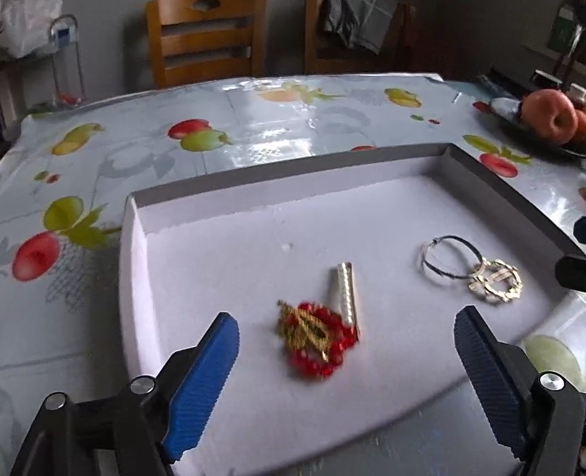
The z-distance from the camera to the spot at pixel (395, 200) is 28.4 cm.
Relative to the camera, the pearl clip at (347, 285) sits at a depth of 20.9 cm.
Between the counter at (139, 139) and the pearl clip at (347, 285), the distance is 30.3 cm.
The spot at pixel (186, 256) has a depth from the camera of 22.9 cm.
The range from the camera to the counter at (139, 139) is 36.2 cm.
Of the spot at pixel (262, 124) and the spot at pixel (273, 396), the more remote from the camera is the spot at pixel (262, 124).
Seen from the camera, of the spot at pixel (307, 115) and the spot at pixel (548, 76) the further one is the spot at pixel (548, 76).
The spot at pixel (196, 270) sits 22.0 cm from the camera.
